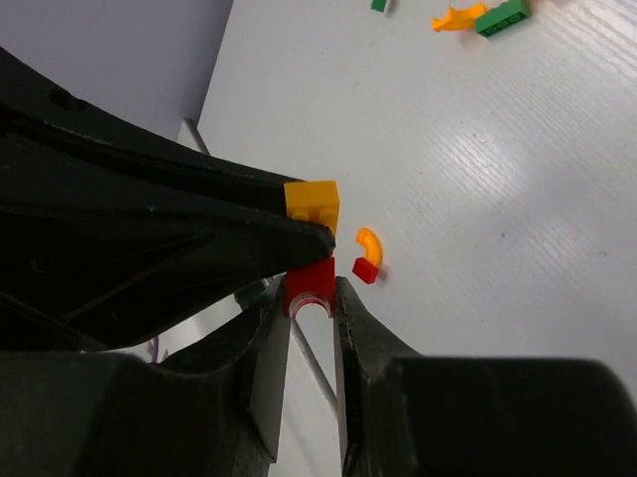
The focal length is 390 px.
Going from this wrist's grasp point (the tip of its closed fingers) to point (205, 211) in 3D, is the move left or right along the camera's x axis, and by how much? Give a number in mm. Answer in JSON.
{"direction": "left", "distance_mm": 27}

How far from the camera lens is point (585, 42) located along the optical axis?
0.771 feet

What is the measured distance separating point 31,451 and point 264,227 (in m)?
0.08

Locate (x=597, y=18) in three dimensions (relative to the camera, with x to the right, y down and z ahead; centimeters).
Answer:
(16.1, -13.0, 23.0)

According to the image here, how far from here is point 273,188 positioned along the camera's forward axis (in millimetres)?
119

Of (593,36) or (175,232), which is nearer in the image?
(175,232)

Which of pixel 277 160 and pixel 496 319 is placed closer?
pixel 496 319

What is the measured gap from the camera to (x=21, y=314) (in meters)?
0.10

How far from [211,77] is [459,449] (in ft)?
2.43

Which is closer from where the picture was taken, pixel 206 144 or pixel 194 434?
pixel 194 434

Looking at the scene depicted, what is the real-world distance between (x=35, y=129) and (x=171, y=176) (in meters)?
0.03

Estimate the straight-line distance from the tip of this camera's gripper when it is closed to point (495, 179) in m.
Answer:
0.20

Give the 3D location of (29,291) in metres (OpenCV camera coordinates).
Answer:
(-0.080, 0.015, 0.104)

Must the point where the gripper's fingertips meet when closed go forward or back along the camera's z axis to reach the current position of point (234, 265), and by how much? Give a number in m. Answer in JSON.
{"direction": "back", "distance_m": 0.029}

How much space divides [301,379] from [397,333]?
0.35 m

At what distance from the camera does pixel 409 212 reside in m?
0.35

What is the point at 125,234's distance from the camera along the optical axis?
10.4 centimetres

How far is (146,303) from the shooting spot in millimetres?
127

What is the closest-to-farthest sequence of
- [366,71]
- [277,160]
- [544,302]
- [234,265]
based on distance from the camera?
[234,265]
[544,302]
[366,71]
[277,160]

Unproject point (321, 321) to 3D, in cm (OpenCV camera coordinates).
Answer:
(-0.1, 2.1, 9.8)

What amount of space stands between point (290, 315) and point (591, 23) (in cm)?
25.9

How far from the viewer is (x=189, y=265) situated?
0.12 meters

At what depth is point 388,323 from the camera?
38.2cm

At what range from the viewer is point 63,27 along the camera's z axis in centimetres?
52.1

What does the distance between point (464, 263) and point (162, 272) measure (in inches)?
9.93

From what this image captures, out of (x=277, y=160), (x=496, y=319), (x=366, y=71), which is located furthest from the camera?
(x=277, y=160)

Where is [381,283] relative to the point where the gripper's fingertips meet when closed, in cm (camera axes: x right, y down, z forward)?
(5.9, 2.8, 23.5)
